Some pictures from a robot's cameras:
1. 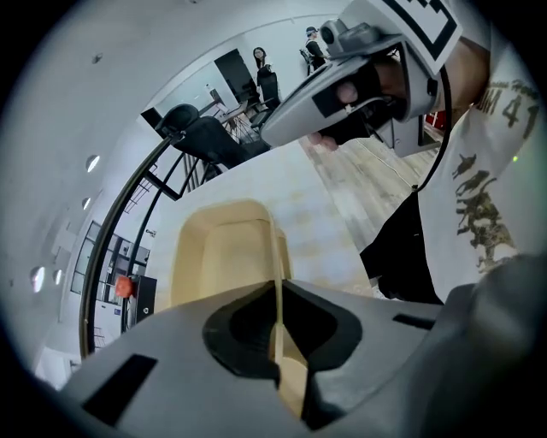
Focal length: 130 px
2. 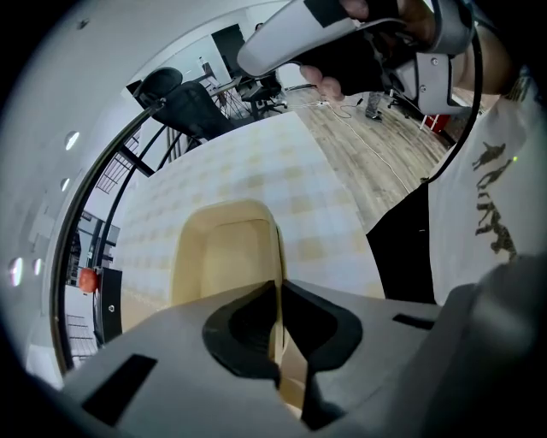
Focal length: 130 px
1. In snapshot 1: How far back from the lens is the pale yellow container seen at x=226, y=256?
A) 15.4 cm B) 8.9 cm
A
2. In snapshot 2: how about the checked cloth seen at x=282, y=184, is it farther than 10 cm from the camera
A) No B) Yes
B
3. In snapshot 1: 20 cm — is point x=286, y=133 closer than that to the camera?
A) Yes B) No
A
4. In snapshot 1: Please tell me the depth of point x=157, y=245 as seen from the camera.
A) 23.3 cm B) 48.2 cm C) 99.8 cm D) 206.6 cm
B
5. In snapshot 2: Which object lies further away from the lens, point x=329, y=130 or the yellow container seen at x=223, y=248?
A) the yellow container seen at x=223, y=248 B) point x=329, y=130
B
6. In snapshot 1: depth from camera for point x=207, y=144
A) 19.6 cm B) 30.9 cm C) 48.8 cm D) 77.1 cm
D
